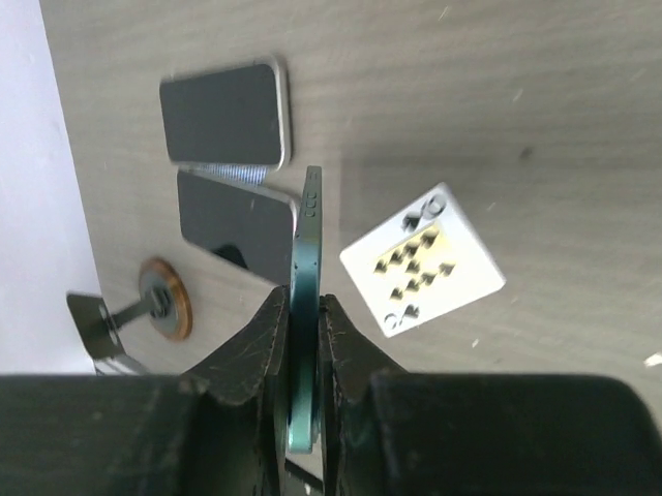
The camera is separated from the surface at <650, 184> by 7 inches.
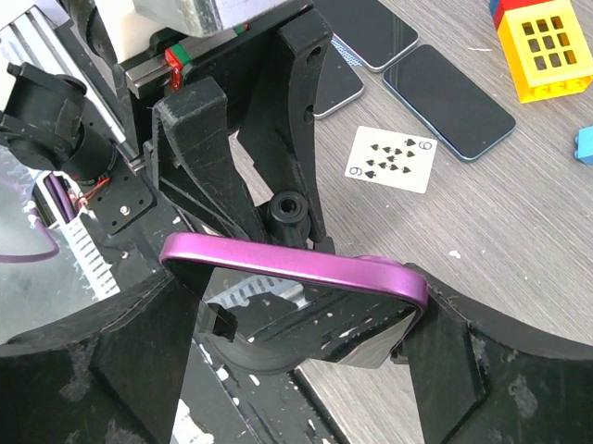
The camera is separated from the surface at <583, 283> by 14 inches.
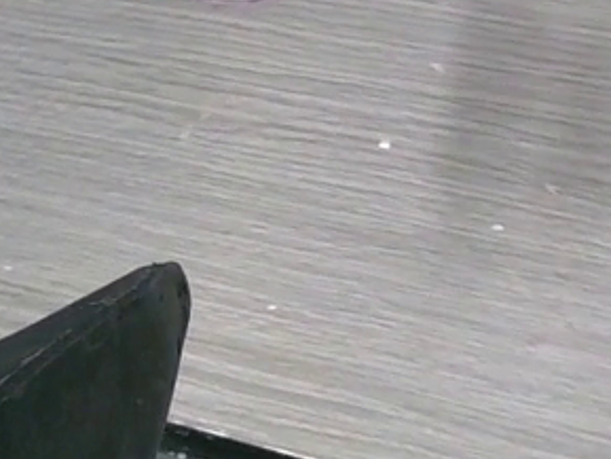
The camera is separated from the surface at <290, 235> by 14 inches.
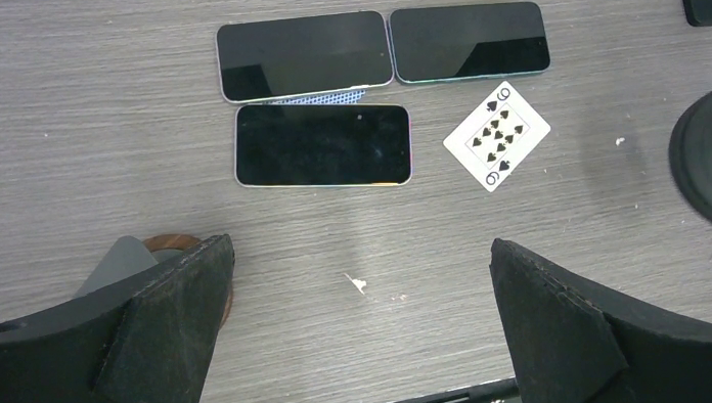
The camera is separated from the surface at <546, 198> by 16 inches.
